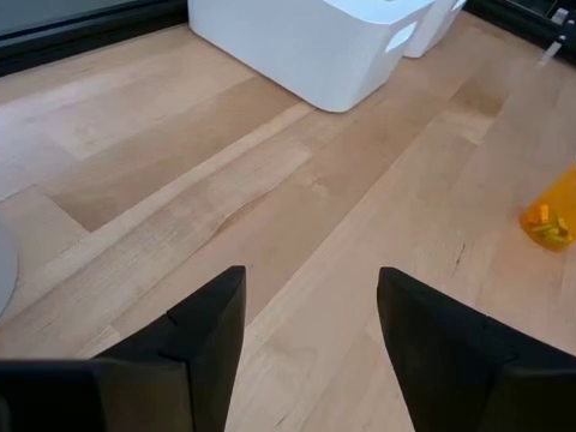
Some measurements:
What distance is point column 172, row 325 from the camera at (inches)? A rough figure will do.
3
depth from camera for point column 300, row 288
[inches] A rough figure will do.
8
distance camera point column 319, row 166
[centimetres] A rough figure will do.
28
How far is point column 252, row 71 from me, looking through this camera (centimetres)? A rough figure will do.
34
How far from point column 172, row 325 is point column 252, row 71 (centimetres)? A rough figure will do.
31
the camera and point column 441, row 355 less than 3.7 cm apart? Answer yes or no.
no
